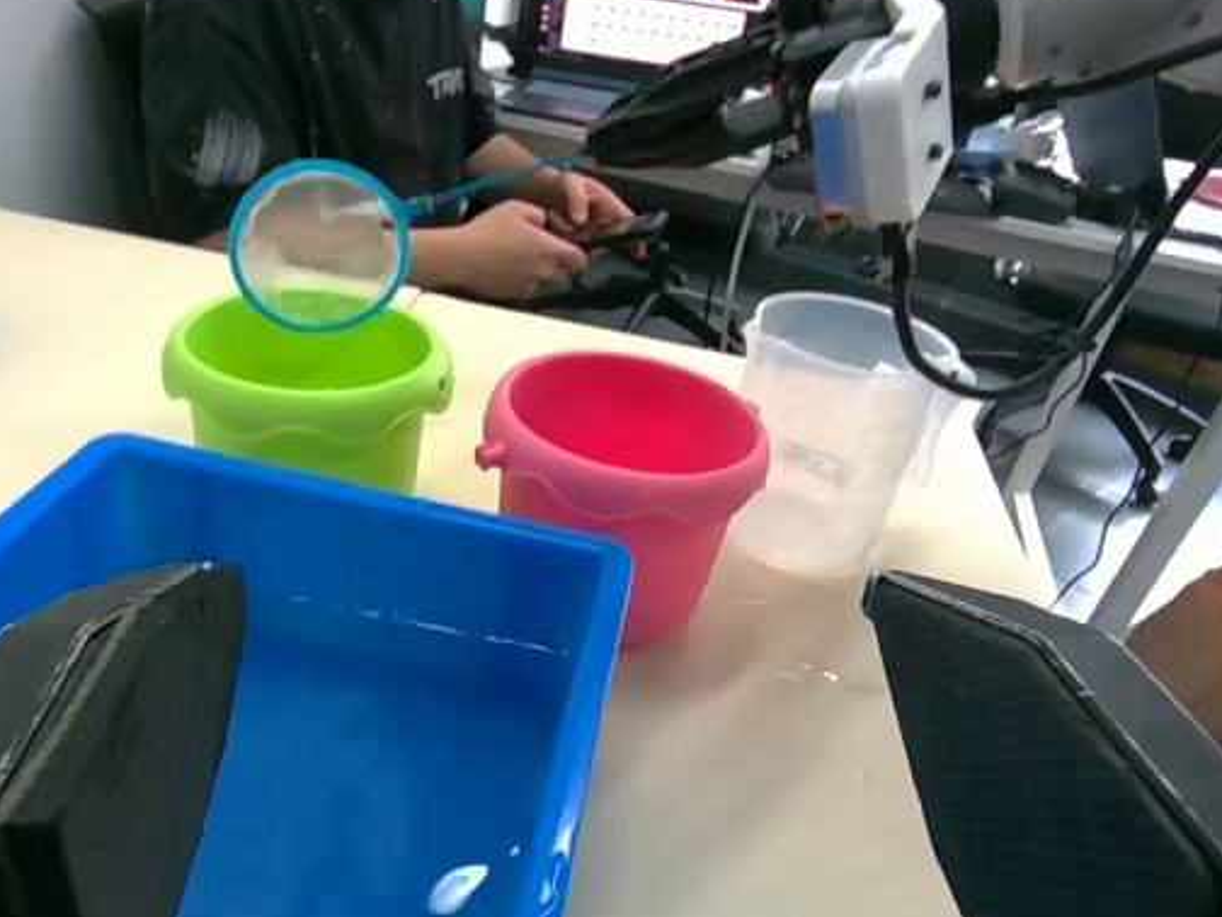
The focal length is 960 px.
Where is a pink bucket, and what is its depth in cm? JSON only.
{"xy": [578, 418], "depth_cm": 42.0}
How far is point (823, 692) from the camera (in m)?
0.392
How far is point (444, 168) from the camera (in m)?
1.023
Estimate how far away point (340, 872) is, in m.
0.275
